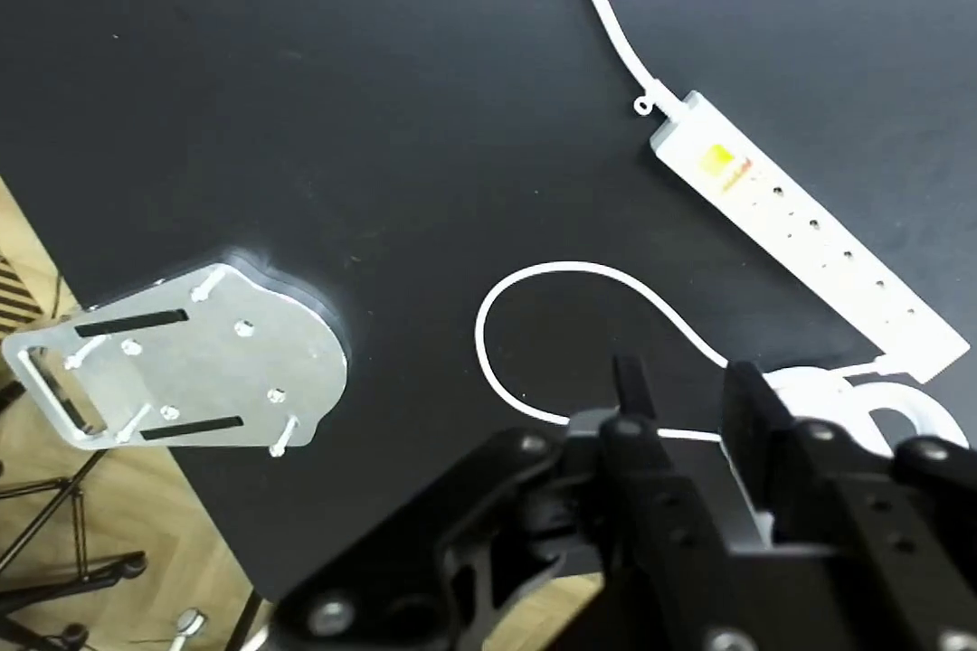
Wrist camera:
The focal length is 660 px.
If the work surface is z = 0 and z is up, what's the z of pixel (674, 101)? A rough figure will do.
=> 2 cm
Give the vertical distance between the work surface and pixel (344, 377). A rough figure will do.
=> 2 cm
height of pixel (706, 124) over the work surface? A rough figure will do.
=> 3 cm
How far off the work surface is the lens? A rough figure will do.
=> 51 cm
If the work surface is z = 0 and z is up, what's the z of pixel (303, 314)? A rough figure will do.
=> 2 cm
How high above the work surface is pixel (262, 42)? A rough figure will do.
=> 0 cm
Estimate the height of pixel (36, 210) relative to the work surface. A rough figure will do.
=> 0 cm
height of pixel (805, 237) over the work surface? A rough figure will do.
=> 3 cm
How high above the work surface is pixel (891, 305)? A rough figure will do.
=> 3 cm
